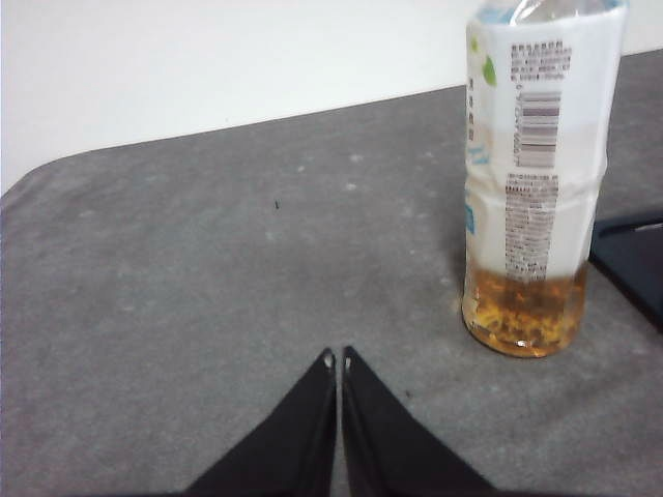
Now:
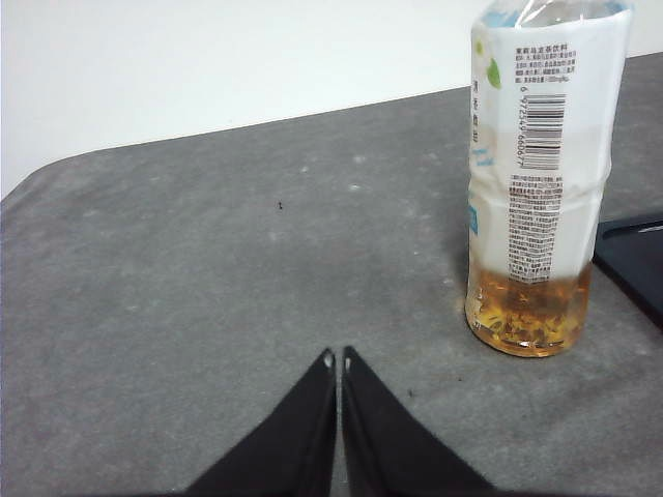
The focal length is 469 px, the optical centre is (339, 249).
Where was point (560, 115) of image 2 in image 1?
[556, 113]
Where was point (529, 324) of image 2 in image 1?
[526, 323]
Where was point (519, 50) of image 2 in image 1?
[514, 47]
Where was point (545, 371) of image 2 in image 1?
[542, 370]
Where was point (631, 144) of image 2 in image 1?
[628, 142]
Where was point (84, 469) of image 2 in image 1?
[80, 471]
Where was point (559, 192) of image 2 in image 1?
[555, 190]
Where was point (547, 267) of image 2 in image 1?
[543, 266]
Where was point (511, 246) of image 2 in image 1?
[507, 245]
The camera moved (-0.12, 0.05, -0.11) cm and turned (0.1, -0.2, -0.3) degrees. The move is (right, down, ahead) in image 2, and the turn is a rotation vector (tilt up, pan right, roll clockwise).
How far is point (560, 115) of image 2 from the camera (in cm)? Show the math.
In image 1: (556, 113)
Lens distortion: small
Without the rotation = (556, 113) rotated by (-0.1, 0.2, 0.3) degrees = (559, 115)
Shift in x = 559 − 560 = -1 px, too small to triangulate
Estimated depth ≈ 18.8 cm
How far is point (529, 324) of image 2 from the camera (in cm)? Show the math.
In image 1: (526, 323)
Lens distortion: small
Without the rotation = (526, 323) rotated by (-0.1, 0.2, 0.3) degrees = (528, 325)
Shift in x = 528 − 529 = -1 px, too small to triangulate
Estimated depth ≈ 25.1 cm
